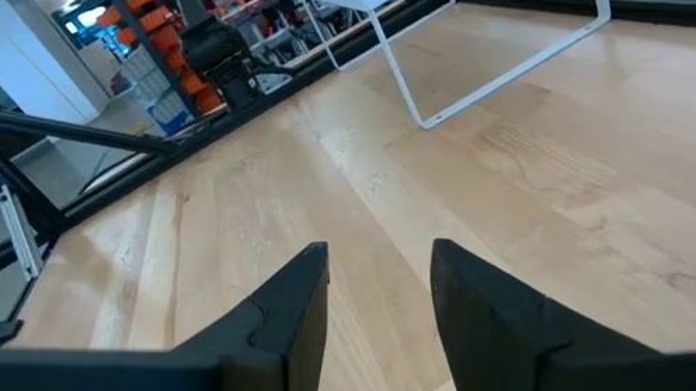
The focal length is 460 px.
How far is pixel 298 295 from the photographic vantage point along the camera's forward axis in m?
0.076

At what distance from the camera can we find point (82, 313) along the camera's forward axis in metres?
0.459

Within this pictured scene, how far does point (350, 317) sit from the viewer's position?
29.0cm

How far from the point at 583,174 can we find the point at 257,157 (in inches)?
15.27

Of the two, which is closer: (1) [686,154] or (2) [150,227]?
(1) [686,154]

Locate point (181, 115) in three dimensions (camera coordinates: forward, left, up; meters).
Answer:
(2.973, 1.114, 0.534)

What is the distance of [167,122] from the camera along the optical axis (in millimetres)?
3016

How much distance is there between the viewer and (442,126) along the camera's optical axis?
0.425 meters

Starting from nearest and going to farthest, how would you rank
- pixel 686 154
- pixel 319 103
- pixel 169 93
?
pixel 686 154, pixel 319 103, pixel 169 93

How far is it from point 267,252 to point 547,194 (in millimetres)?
226

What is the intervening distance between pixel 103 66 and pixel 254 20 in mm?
3365

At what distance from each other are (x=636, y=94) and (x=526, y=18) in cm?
23.8

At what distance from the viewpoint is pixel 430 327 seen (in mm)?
258

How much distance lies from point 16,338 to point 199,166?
0.982ft

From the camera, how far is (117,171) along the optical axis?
0.736m

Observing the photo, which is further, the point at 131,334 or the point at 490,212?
the point at 131,334

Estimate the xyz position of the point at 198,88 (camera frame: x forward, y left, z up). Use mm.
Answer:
(2797, 942, 670)

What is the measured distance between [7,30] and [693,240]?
566.5 cm

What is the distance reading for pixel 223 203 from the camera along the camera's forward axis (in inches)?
20.05

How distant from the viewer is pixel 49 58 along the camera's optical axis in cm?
452.6

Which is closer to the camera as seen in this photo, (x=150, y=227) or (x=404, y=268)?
(x=404, y=268)

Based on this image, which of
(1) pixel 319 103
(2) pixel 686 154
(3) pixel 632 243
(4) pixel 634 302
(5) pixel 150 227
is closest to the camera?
(4) pixel 634 302

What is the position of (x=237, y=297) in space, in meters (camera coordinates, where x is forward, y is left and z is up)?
(0.360, 0.088, -0.081)
